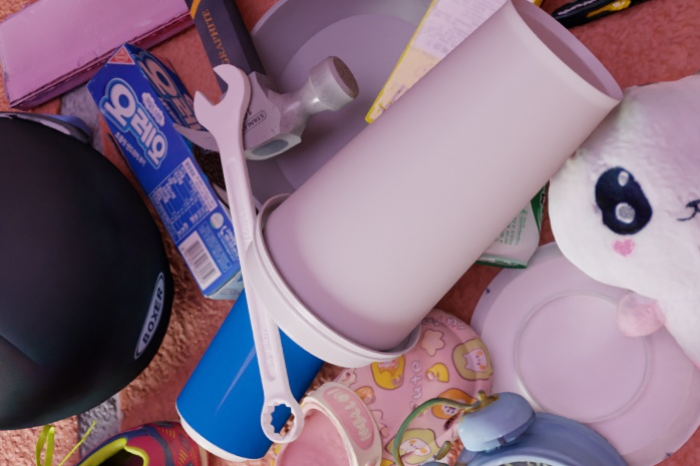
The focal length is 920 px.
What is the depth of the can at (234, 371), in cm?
67.7
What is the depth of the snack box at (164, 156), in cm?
74.5
